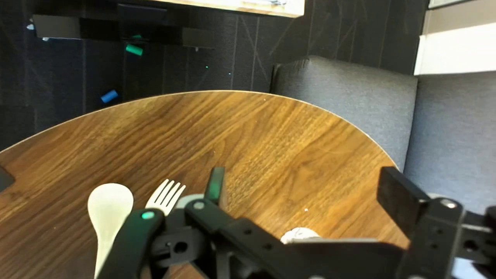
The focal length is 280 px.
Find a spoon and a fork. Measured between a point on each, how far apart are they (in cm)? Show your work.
Spoon: pixel (111, 200), depth: about 26.4 cm
Fork: pixel (164, 198), depth: about 28.5 cm
Difference in the image plane: about 4.3 cm
Depth difference = 28.5 - 26.4 = 2.1 cm
Distance = sqrt(difference in the image plane^2 + depth difference^2) = sqrt(4.3^2 + 2.1^2) = 4.8 cm
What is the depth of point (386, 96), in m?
1.263
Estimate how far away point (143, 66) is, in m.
1.162
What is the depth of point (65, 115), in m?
1.093
